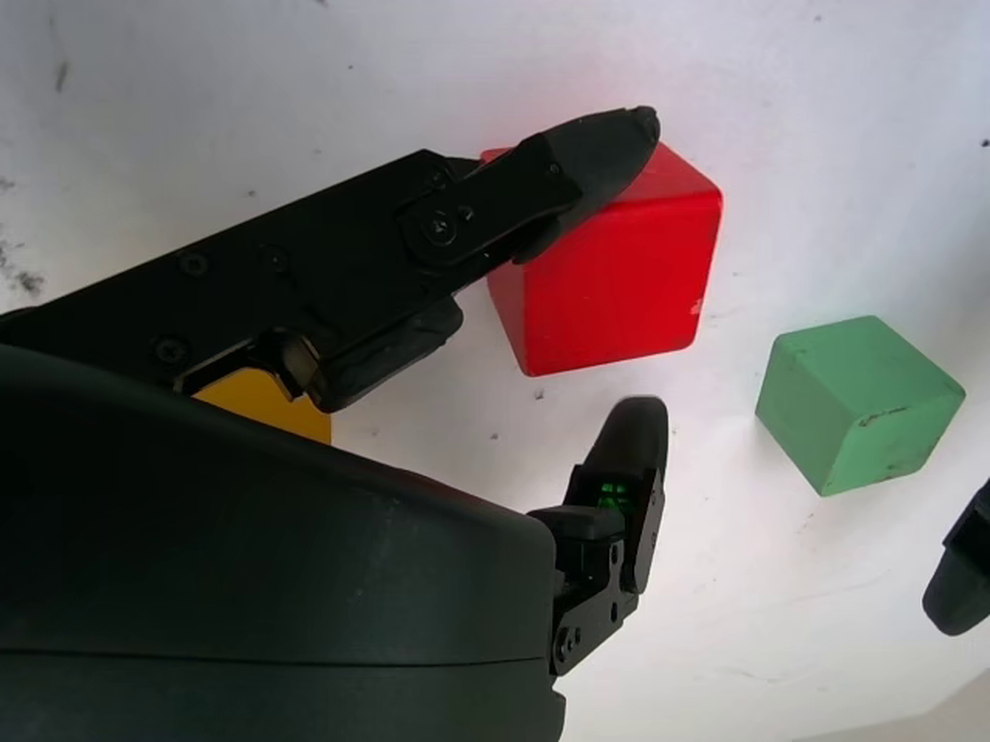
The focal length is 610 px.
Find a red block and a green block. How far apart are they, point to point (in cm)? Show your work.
Red block: at (616, 292), depth ~ 14.2 cm
Green block: at (854, 402), depth ~ 21.2 cm
Gap in the image plane ~ 10.1 cm
Depth gap = 21.2 - 14.2 = 7.0 cm
Total distance = sqrt(gap in the image plane**2 + depth gap**2) = sqrt(10.1**2 + 7.0**2) = 12.3 cm
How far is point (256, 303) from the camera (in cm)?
7.7
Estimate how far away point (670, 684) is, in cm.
47.2
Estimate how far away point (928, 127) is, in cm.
19.5
